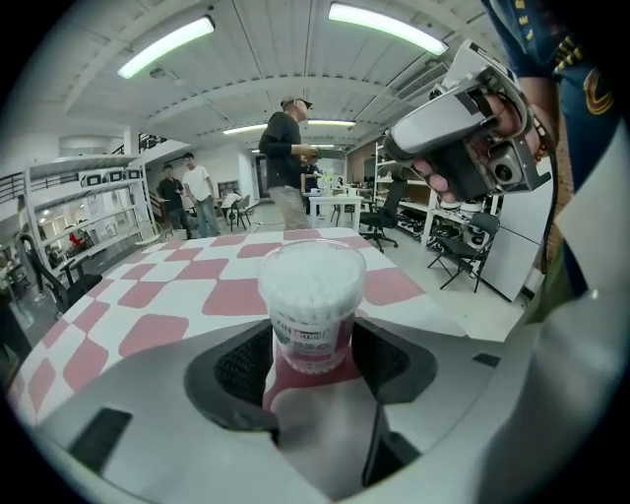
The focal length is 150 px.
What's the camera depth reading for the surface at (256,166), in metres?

5.23

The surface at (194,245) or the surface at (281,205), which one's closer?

surface at (194,245)

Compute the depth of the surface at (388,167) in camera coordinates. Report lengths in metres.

3.21

